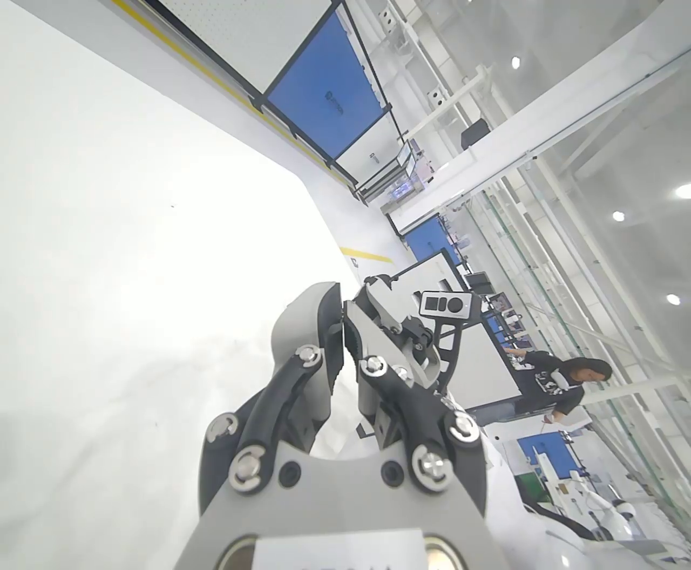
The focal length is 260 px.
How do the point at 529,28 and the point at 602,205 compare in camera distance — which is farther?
the point at 602,205

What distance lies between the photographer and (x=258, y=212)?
42.9 centimetres

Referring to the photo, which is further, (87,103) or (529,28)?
(529,28)

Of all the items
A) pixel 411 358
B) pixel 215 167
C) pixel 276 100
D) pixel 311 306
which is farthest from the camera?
pixel 276 100

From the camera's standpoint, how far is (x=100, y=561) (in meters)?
0.127

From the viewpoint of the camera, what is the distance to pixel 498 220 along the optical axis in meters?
3.887

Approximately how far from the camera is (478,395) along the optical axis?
79.3 centimetres

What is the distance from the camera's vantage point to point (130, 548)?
0.141 meters

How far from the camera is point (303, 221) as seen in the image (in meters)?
0.564

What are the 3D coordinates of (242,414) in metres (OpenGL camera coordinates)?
(-0.031, -0.037, -0.079)

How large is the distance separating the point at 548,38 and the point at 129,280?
4052mm

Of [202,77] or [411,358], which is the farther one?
[202,77]

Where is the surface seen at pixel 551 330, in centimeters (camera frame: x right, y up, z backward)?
(344.0, -48.1, -396.7)

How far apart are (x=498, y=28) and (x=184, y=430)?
466.5 cm

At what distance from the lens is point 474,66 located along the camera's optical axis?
3.363 meters

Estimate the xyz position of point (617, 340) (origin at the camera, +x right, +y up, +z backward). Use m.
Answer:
(3.996, -0.571, -3.402)

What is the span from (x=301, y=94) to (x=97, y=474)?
265.7 centimetres

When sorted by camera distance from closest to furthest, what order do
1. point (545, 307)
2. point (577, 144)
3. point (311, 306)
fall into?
point (311, 306) < point (577, 144) < point (545, 307)

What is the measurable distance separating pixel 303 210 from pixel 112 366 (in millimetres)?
490

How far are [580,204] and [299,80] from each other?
12.337ft

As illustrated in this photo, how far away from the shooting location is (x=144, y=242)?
0.790 ft

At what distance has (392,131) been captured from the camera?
284.4 centimetres

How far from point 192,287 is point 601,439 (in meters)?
5.541
